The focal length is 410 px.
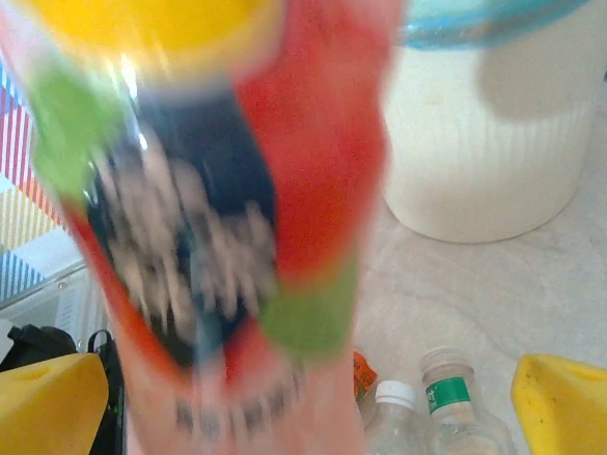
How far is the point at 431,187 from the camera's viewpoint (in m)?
0.39

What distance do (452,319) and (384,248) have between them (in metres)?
0.12

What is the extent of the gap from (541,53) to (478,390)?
24.7 centimetres

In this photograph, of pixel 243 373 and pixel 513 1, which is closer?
pixel 243 373

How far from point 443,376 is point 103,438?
0.34m

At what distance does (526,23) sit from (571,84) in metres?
0.08

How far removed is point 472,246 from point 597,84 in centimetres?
18.4

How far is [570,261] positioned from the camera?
38.6 centimetres

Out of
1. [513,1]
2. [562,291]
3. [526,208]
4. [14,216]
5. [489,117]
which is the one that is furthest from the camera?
[14,216]

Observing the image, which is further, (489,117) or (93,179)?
(489,117)

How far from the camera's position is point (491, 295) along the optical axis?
39.0 centimetres

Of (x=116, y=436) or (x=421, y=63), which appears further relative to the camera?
(x=116, y=436)

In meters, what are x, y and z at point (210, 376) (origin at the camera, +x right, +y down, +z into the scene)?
(-0.016, 0.025, 0.068)

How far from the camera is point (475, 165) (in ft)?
1.15

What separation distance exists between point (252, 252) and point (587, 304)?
1.295ft

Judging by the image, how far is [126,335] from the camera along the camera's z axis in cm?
6.9

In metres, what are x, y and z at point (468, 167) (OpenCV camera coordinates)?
(0.143, -0.052, 0.352)

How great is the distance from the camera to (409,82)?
30.4 cm

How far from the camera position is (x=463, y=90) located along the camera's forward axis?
0.29m

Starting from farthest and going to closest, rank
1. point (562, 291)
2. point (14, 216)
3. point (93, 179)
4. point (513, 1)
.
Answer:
point (14, 216) → point (562, 291) → point (513, 1) → point (93, 179)

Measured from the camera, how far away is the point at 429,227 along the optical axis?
0.44 metres

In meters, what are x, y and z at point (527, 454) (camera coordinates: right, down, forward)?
(0.164, 0.166, 0.296)

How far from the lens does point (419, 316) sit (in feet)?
1.32
